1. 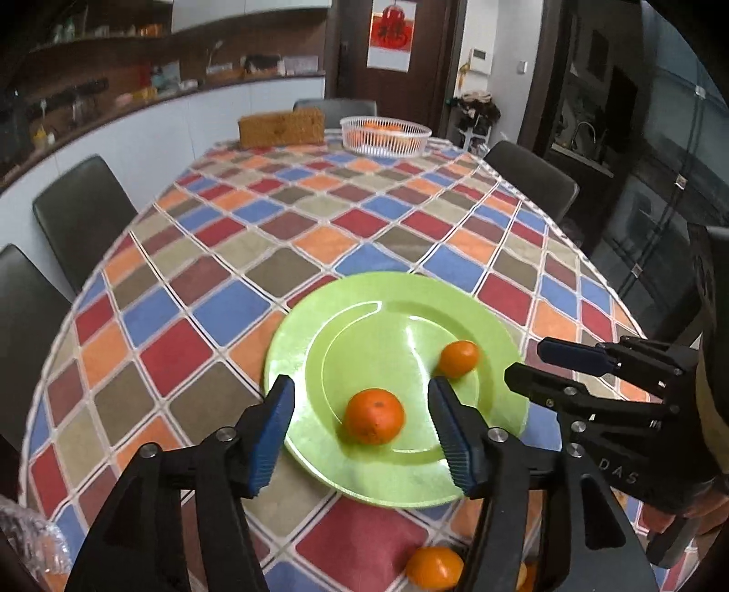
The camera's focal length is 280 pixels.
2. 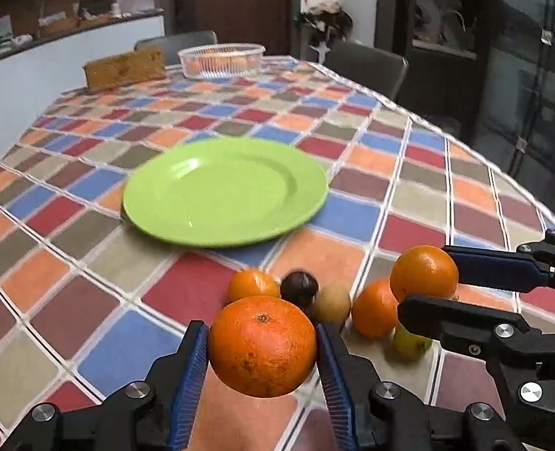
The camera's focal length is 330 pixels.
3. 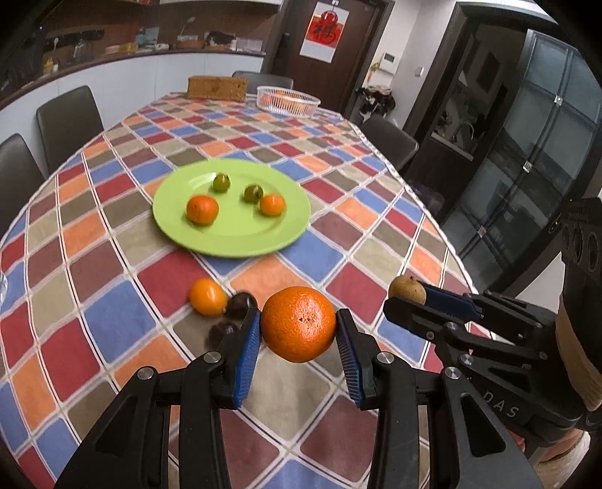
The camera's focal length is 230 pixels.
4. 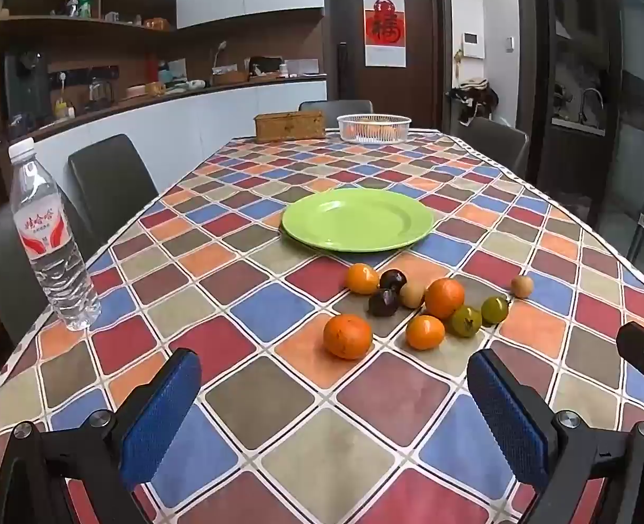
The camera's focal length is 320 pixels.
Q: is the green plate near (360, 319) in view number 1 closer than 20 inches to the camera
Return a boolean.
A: true
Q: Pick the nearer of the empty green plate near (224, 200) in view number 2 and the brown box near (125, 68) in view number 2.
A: Of the two, the empty green plate near (224, 200) in view number 2 and the brown box near (125, 68) in view number 2, the one nearest the camera is the empty green plate.
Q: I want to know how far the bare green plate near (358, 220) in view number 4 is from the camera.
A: The camera depth at the bare green plate near (358, 220) in view number 4 is 19.2 inches.
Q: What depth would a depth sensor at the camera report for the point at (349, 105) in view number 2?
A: Relative to the camera, the point at (349, 105) in view number 2 sits at a depth of 25.5 inches.
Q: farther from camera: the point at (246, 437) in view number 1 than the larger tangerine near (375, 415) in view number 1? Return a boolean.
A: false
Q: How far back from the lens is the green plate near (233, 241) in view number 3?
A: The distance between the lens and the green plate near (233, 241) in view number 3 is 10.1 inches.
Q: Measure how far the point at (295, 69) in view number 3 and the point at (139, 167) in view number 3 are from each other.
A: Between the point at (295, 69) in view number 3 and the point at (139, 167) in view number 3, the distance is 87.4 inches.
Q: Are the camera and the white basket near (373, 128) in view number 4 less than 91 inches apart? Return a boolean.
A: true
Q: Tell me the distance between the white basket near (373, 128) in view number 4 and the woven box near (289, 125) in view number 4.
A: The white basket near (373, 128) in view number 4 and the woven box near (289, 125) in view number 4 sit about 12.1 inches from each other.
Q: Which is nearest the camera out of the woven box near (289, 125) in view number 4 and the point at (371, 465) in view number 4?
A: For the woven box near (289, 125) in view number 4 versus the point at (371, 465) in view number 4, closer to the camera is the point at (371, 465) in view number 4.
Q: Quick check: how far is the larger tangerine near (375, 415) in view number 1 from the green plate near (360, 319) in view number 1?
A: The larger tangerine near (375, 415) in view number 1 and the green plate near (360, 319) in view number 1 are 4.3 inches apart.
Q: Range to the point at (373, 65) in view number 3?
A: From where the picture was taken, the point at (373, 65) in view number 3 is about 62.8 inches away.
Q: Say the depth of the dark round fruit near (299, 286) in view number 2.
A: The z-distance from the camera to the dark round fruit near (299, 286) in view number 2 is 9.0 inches.
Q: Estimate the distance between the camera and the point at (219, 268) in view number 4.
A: The camera's distance to the point at (219, 268) in view number 4 comes out to 15.7 inches.
